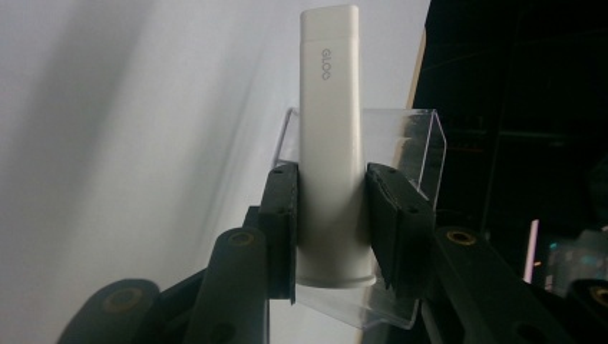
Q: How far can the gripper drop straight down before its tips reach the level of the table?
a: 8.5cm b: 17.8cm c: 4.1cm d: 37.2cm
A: a
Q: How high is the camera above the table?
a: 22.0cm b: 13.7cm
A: b
